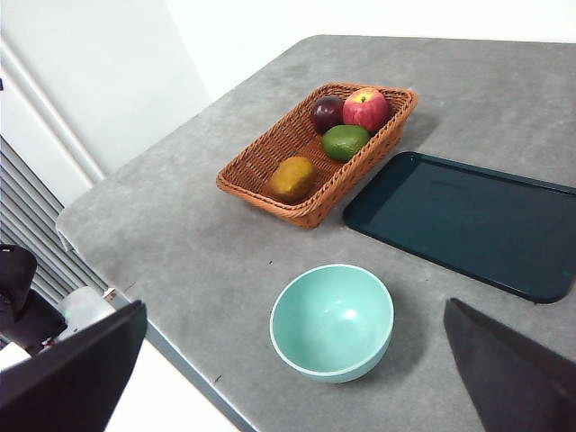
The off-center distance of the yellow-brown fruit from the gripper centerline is 0.3 cm left.
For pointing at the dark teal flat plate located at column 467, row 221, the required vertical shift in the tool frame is down.
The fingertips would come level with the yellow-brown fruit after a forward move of 43.6 cm.
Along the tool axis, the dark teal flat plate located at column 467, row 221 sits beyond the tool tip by 34.3 cm.
